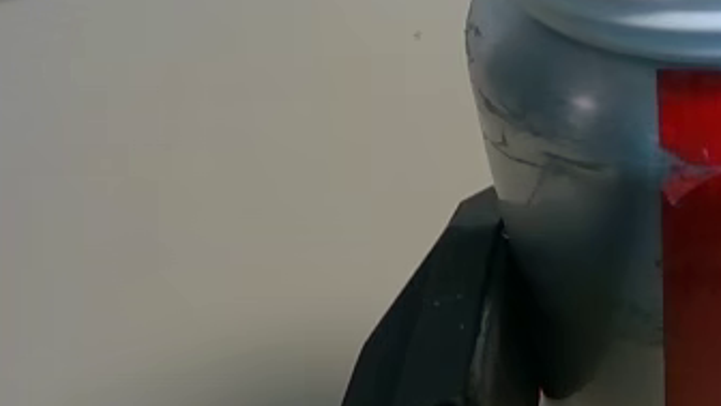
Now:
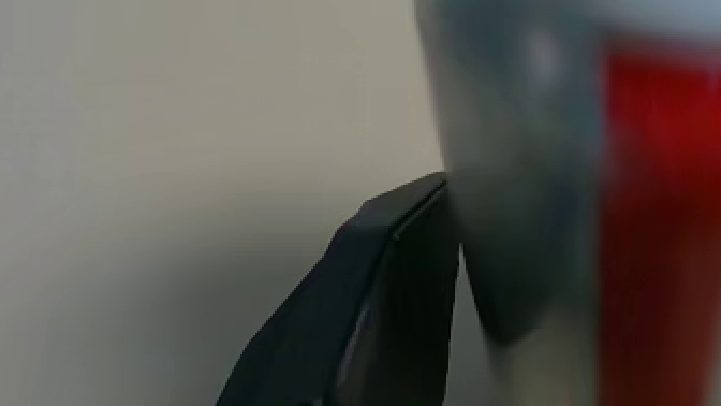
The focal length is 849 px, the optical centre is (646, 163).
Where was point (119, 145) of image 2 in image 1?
[289, 324]
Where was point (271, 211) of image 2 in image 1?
hidden
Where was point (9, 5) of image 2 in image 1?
[176, 202]
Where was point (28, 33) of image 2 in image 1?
[196, 226]
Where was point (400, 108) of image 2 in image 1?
hidden
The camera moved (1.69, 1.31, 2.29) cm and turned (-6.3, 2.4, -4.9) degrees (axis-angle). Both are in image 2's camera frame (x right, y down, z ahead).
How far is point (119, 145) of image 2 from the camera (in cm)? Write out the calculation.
Same point in image 1: (289, 324)
Lens distortion: small
Without the rotation = (289, 324) rotated by (6.3, -2.4, 4.9) degrees = (243, 199)
Parallax in x = 243 − 119 = 124 px
Pixels from centre = 243 − 646 = -403 px
Depth = (focal length × move right − pixels from centre × move ahead) ÷ parallax = (849 × 1.69 − (-403) × 2.29) ÷ 124 = (1434.81 − (-922.87)) ÷ 124 = 2357.68 ÷ 124 = 19.0 cm
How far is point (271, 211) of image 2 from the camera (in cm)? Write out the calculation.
Same point in image 1: hidden, so can't triangulate
Estimated depth ≈ 17.5 cm
